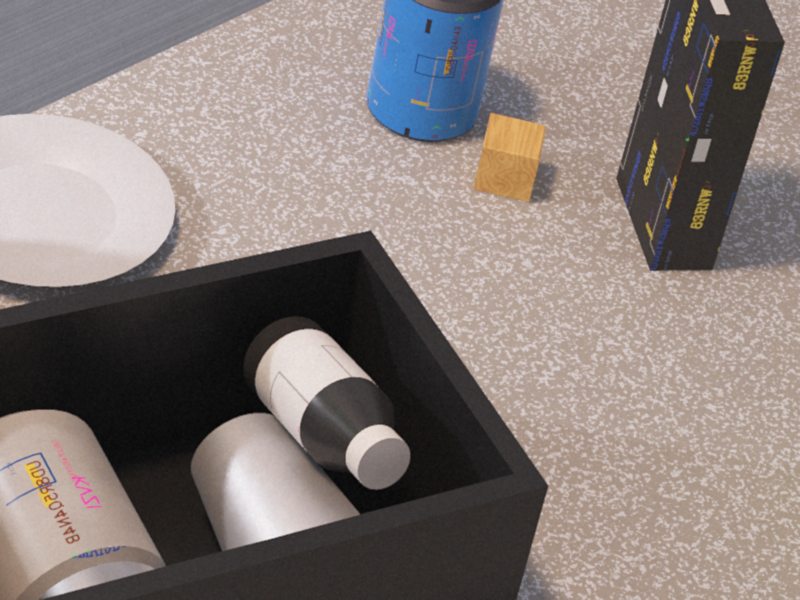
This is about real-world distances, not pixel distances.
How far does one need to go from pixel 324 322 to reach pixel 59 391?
0.508 ft

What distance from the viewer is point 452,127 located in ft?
5.457

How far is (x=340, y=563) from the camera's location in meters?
1.250

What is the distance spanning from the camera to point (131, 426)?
1.408 metres

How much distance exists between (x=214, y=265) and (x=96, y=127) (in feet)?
0.876

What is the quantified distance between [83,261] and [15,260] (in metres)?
0.039

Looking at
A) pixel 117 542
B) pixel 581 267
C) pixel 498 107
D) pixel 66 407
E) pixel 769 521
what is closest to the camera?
pixel 117 542

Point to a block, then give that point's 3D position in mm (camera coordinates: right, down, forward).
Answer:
(510, 157), at (69, -89, 1620)

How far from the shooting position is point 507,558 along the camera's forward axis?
4.315ft

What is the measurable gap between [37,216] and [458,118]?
28.4 centimetres

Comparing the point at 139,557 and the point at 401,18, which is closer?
the point at 139,557

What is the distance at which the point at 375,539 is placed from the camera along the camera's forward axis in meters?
1.250

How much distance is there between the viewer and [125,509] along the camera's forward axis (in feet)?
4.219

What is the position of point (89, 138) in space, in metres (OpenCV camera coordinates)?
(-0.191, -0.099, 1.600)

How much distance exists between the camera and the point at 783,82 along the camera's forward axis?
178.1cm

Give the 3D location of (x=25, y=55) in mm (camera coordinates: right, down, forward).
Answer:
(-271, -177, 1879)

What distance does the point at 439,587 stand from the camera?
51.34 inches

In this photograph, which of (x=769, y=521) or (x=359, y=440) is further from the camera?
(x=769, y=521)
